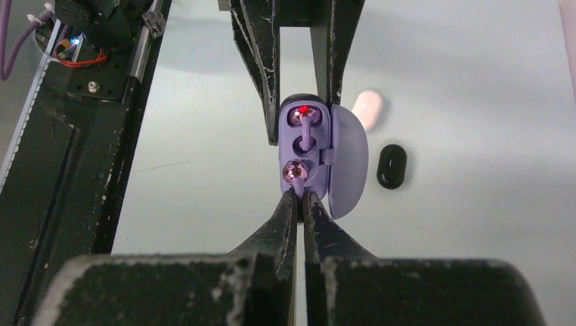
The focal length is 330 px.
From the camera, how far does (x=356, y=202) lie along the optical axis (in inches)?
6.73

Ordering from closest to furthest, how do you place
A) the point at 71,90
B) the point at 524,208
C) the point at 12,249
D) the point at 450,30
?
the point at 12,249, the point at 71,90, the point at 524,208, the point at 450,30

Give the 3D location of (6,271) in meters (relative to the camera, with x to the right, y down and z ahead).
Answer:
(-0.326, 0.126, 0.390)

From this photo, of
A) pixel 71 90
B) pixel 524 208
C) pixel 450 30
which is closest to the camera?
pixel 71 90

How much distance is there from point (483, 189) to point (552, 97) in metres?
0.233

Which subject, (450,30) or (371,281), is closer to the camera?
(371,281)

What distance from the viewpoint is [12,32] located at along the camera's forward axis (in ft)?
1.537

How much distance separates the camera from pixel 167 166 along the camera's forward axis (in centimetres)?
44.6

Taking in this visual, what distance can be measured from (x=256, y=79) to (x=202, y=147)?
0.285 meters

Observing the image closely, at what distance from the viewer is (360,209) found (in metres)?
0.456

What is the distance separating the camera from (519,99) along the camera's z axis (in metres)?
0.534

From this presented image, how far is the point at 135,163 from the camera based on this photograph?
44.3 cm

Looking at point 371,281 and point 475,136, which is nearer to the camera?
point 371,281

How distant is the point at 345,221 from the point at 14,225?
0.411m

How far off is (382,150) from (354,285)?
0.460 meters

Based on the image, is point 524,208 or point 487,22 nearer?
point 524,208

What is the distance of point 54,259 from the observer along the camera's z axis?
0.400 meters

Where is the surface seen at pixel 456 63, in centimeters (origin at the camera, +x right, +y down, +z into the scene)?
(28.9, -17.1, 54.0)

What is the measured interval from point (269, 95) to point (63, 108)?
1.328 feet

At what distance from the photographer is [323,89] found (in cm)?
17.9

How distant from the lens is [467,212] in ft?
1.543

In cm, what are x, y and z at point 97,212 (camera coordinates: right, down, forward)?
(-24.0, 6.3, 42.0)

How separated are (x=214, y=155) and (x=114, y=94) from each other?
0.160 metres
